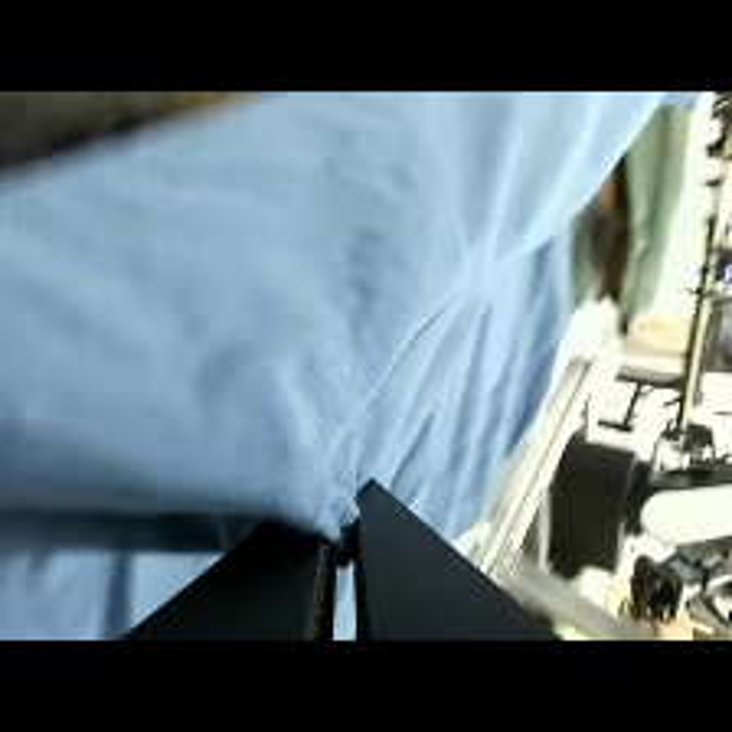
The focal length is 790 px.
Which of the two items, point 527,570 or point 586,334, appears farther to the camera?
point 586,334

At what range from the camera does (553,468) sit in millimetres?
792

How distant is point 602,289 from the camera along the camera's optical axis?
38.36 inches

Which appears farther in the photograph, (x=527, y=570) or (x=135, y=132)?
(x=527, y=570)

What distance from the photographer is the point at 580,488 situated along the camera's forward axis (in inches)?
31.12

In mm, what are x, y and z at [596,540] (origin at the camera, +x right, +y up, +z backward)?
(261, -166, -804)

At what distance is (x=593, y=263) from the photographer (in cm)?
90.8

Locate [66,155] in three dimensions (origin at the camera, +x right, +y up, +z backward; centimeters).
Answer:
(-7.0, 5.7, -20.0)

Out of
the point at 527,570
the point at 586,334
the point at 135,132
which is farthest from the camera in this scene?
the point at 586,334

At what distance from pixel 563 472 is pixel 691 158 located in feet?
1.235

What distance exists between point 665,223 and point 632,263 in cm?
6.2

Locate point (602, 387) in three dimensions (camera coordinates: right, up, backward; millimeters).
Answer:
(360, -11, -1078)

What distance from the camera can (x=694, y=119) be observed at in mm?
844

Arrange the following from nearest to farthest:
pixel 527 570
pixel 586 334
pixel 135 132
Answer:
pixel 135 132 < pixel 527 570 < pixel 586 334

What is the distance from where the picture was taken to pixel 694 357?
10.056 ft

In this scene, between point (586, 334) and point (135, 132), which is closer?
point (135, 132)

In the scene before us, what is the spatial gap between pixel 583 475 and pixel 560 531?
0.069 meters

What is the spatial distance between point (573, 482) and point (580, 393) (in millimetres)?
133

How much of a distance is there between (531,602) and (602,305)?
0.482m

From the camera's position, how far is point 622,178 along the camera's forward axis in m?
0.895

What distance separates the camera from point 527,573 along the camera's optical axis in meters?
0.676

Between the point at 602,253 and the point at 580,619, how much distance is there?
473 mm

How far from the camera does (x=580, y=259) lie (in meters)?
0.857
